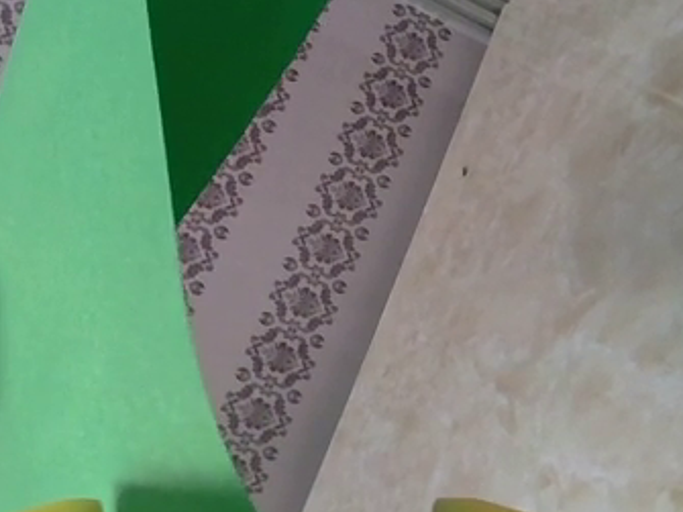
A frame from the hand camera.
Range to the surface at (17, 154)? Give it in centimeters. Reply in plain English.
In camera coordinates, the surface at (17, 154) has a depth of 13.6 cm.
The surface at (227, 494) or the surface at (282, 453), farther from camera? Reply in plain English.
Ranking the surface at (227, 494) and the surface at (282, 453) by depth, the farther comes out as the surface at (282, 453).
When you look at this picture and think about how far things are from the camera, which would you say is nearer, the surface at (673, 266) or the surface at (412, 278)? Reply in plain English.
Of the surface at (673, 266) and the surface at (412, 278), the one in front from the camera's view is the surface at (673, 266).
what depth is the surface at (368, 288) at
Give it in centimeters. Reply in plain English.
Along the camera's viewing axis, the surface at (368, 288) is 80.9 cm out.
